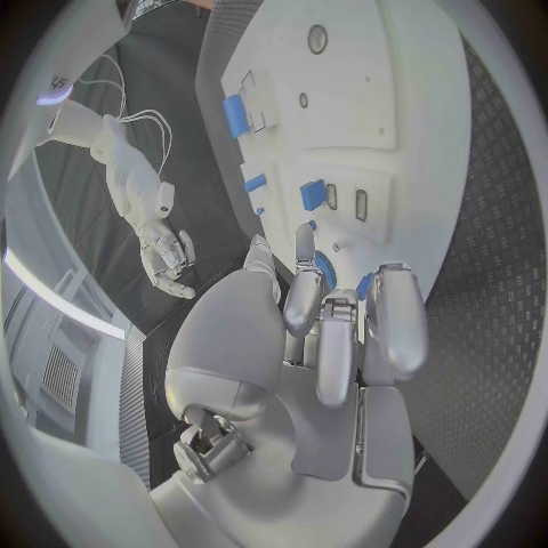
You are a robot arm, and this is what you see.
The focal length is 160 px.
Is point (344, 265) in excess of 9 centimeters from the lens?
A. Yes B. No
A
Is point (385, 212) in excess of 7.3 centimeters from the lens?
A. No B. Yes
B
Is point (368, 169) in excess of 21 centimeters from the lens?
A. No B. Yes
A
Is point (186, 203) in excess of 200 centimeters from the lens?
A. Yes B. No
B
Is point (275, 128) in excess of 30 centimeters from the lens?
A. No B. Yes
A
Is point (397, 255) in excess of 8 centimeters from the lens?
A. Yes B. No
A
